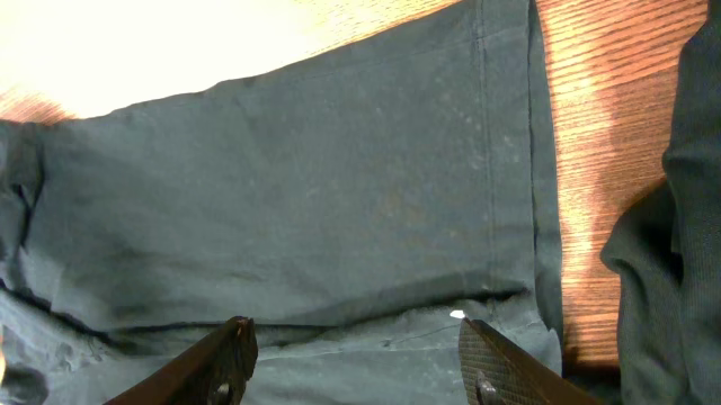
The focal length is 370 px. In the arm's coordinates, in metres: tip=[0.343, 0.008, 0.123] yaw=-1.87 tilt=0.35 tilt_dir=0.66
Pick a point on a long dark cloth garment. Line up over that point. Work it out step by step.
Long dark cloth garment: pixel (317, 198)
Spot straight below the gripper: (422, 211)
Gap right in the picture ≈ -0.068 m
Gap up in the picture ≈ 0.003 m
Picture right, in the arm's axes = (cos(yaw), sin(yaw)) = (cos(-1.87), sin(-1.87)) = (-0.295, -0.956)
Picture up, in the arm's axes = (-sin(yaw), cos(yaw)) = (0.956, -0.295)
Move = gap right * picture right + gap up * picture up = -0.068 * (-0.295, -0.956) + 0.003 * (0.956, -0.295) = (0.023, 0.064) m
New position = tip + move = (0.343, 0.008) + (0.023, 0.064) = (0.366, 0.072) m
Distance to move = sqrt(0.023^2 + 0.064^2) = 0.068 m
Lined up to begin with (within 0.02 m)? 0.068 >= 0.02, so no
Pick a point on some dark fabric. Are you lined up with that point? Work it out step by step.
Dark fabric: pixel (661, 251)
Spot straight below the gripper: (422, 211)
Gap right in the picture ≈ 0.115 m
Gap up in the picture ≈ -0.006 m
Picture right, in the arm's axes = (cos(yaw), sin(yaw)) = (cos(-1.87), sin(-1.87)) = (-0.295, -0.956)
Picture up, in the arm's axes = (-sin(yaw), cos(yaw)) = (0.956, -0.295)
Move = gap right * picture right + gap up * picture up = 0.115 * (-0.295, -0.956) + (-0.006) * (0.956, -0.295) = (-0.040, -0.108) m
New position = tip + move = (0.343, 0.008) + (-0.040, -0.108) = (0.303, -0.100) m
Distance to move = sqrt((-0.040)^2 + (-0.108)^2) = 0.115 m
Lined up (within 0.02 m)? 0.115 >= 0.02, so no
